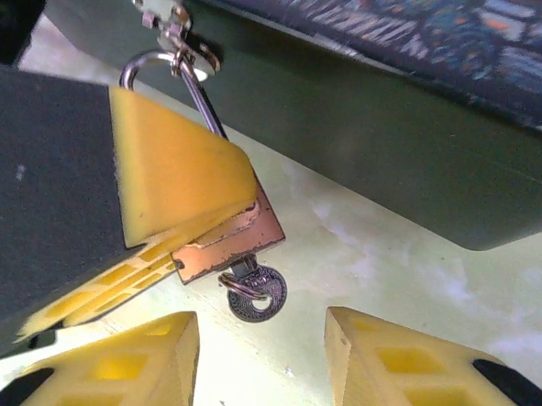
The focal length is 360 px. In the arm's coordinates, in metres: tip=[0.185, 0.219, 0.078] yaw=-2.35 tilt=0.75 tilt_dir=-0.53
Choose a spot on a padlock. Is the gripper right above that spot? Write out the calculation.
Padlock: pixel (234, 234)
Where the gripper would land: (261, 326)
Gap right in the picture ≈ -0.005 m
Gap up in the picture ≈ 0.023 m
Picture right, in the arm's axes = (cos(yaw), sin(yaw)) = (cos(-2.35), sin(-2.35)) = (-0.703, -0.711)
Picture up, in the arm's axes = (-sin(yaw), cos(yaw)) = (0.711, -0.703)
Move = gap right × picture right + gap up × picture up = -0.005 × (-0.703, -0.711) + 0.023 × (0.711, -0.703) = (0.020, -0.013) m
Goal = tip + move = (0.185, 0.219) + (0.020, -0.013) = (0.205, 0.206) m
Distance to move = √(0.020² + (-0.013)²) = 0.024 m
Lined up (within 0.02 m)? 0.024 ≥ 0.02, so no
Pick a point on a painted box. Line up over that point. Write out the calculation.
Painted box: pixel (390, 21)
Where the gripper would land: (261, 326)
Gap right in the picture ≈ 0.037 m
Gap up in the picture ≈ 0.063 m
Picture right, in the arm's axes = (cos(yaw), sin(yaw)) = (cos(-2.35), sin(-2.35)) = (-0.703, -0.711)
Picture up, in the arm's axes = (-sin(yaw), cos(yaw)) = (0.711, -0.703)
Move = gap right × picture right + gap up × picture up = 0.037 × (-0.703, -0.711) + 0.063 × (0.711, -0.703) = (0.019, -0.071) m
Goal = tip + move = (0.185, 0.219) + (0.019, -0.071) = (0.204, 0.148) m
Distance to move = √(0.019² + (-0.071)²) = 0.073 m
Lined up to begin with (within 0.02 m)? 0.073 ≥ 0.02, so no
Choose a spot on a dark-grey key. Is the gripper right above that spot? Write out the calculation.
Dark-grey key: pixel (257, 298)
Where the gripper would land: (261, 326)
Gap right in the picture ≈ -0.001 m
Gap up in the picture ≈ 0.006 m
Picture right, in the arm's axes = (cos(yaw), sin(yaw)) = (cos(-2.35), sin(-2.35)) = (-0.703, -0.711)
Picture up, in the arm's axes = (-sin(yaw), cos(yaw)) = (0.711, -0.703)
Move = gap right × picture right + gap up × picture up = -0.001 × (-0.703, -0.711) + 0.006 × (0.711, -0.703) = (0.005, -0.004) m
Goal = tip + move = (0.185, 0.219) + (0.005, -0.004) = (0.190, 0.215) m
Distance to move = √(0.005² + (-0.004)²) = 0.006 m
Lined up (within 0.02 m)? 0.006 < 0.02, so yes
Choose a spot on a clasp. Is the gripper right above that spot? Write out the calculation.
Clasp: pixel (162, 12)
Where the gripper would land: (261, 326)
Gap right in the picture ≈ -0.021 m
Gap up in the picture ≈ 0.084 m
Picture right, in the arm's axes = (cos(yaw), sin(yaw)) = (cos(-2.35), sin(-2.35)) = (-0.703, -0.711)
Picture up, in the arm's axes = (-sin(yaw), cos(yaw)) = (0.711, -0.703)
Move = gap right × picture right + gap up × picture up = -0.021 × (-0.703, -0.711) + 0.084 × (0.711, -0.703) = (0.074, -0.044) m
Goal = tip + move = (0.185, 0.219) + (0.074, -0.044) = (0.259, 0.175) m
Distance to move = √(0.074² + (-0.044)²) = 0.086 m
Lined up (within 0.02 m)? 0.086 ≥ 0.02, so no
